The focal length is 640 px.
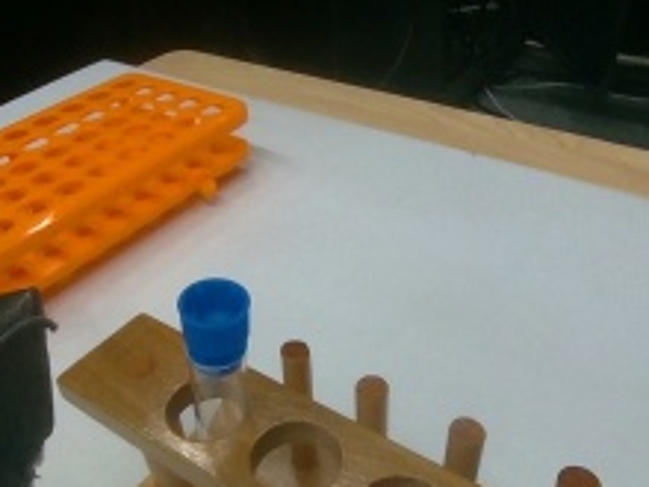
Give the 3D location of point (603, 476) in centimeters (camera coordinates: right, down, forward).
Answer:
(10.4, 8.8, 24.1)

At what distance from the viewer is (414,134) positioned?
51.1 centimetres

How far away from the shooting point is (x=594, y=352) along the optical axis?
292mm

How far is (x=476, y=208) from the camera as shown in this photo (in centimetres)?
39.0

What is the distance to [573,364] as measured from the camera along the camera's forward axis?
0.940 ft

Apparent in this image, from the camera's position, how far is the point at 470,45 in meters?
1.830

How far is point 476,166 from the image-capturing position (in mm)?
429

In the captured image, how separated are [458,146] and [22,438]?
45.0 centimetres

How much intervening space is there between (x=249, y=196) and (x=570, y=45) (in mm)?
1637

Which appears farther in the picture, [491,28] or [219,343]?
[491,28]

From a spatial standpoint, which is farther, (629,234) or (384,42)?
(384,42)

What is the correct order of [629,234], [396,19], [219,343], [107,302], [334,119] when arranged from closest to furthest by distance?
[219,343] < [107,302] < [629,234] < [334,119] < [396,19]

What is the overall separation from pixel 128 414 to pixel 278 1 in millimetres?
1561

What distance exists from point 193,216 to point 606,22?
1.498 meters

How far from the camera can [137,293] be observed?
343mm

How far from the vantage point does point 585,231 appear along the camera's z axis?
0.365m

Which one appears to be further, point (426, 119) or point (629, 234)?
point (426, 119)

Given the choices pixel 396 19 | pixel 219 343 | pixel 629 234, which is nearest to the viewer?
pixel 219 343

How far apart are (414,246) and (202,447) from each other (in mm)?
225

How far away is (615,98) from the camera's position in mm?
1907

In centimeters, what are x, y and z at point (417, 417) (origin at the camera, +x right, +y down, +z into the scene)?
(3.9, 7.3, 26.8)

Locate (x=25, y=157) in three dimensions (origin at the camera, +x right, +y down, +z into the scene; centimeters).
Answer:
(-18.0, -5.1, 37.7)

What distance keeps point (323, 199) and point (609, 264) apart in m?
0.168
